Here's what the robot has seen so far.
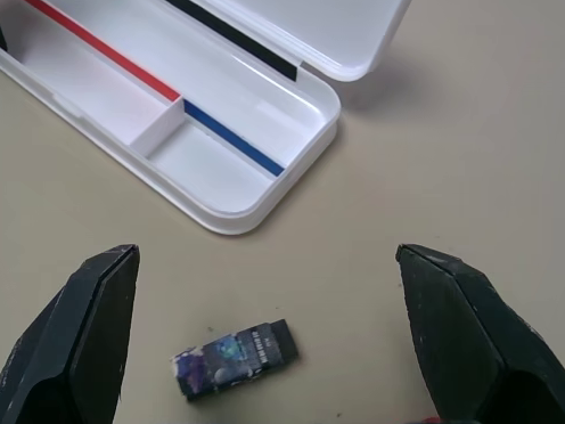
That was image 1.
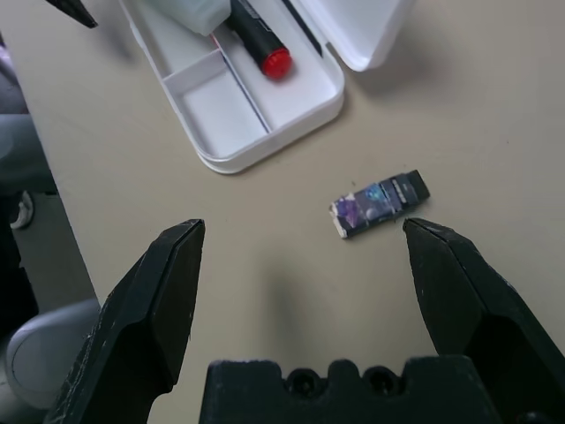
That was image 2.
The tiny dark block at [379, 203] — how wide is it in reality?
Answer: 1.8 cm
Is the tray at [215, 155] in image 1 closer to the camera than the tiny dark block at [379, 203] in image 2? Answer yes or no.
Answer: no
